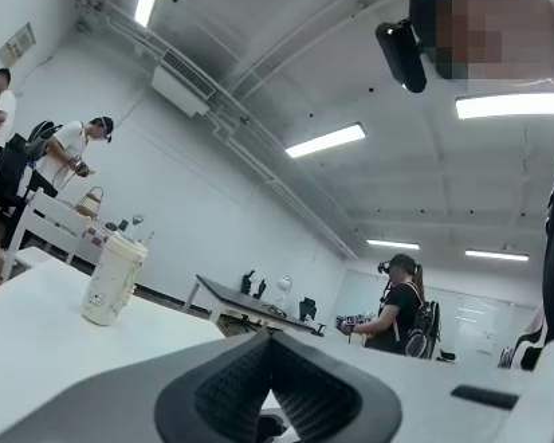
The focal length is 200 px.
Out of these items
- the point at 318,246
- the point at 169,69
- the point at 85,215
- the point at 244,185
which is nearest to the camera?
the point at 85,215

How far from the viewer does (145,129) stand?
2763mm

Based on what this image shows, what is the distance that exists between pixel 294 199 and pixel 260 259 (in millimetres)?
1466

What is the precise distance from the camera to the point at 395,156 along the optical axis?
3147mm

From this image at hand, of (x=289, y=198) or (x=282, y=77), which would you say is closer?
(x=282, y=77)

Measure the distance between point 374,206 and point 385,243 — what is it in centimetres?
99.3

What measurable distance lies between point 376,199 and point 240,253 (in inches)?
130.61

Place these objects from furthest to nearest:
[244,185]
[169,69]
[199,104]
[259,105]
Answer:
[244,185], [259,105], [199,104], [169,69]

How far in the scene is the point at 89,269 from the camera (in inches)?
86.04

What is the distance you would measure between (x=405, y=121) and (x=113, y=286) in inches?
135.11

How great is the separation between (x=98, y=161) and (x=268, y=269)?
3.737 meters

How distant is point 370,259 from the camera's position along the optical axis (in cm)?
548.6

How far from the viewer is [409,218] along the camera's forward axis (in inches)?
174.74

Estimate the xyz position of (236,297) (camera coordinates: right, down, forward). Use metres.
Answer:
(-0.394, 0.742, 1.870)

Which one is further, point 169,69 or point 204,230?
point 204,230

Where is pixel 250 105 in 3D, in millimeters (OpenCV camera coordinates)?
(-469, -2090, 3361)

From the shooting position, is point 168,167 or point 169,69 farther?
point 168,167

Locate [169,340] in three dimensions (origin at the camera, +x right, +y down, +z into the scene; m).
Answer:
(-0.262, 0.288, 0.409)

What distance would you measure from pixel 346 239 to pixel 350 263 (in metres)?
0.748

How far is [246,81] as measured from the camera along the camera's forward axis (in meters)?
2.833

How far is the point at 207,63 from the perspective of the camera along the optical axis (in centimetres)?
260.3

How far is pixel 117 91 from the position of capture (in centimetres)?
237.7

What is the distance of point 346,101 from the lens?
264.0 centimetres
